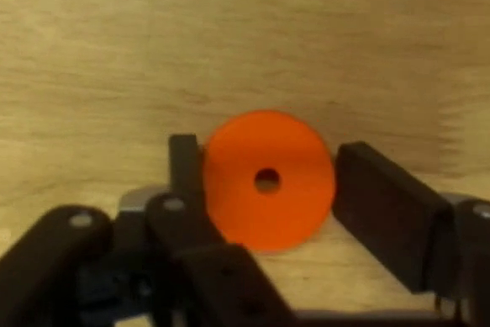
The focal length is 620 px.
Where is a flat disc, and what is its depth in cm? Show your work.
Location: (245, 193)
Endpoints: (269, 110), (269, 251)
Apparent size = 251 - 110 = 141 px
Physical size ~ 3.5 cm
Depth = focal length * physical size / apparent size = 620 * 3.5 / 141 = 15.4 cm
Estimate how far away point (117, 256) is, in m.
0.12
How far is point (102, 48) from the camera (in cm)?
17.3
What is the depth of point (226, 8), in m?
0.17
